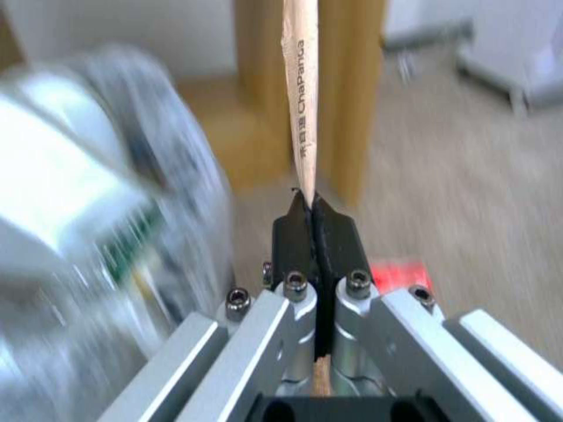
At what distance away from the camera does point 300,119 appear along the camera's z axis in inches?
4.62

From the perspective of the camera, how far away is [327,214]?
12.2 centimetres

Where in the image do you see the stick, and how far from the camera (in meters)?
(302, 99), 0.116 meters
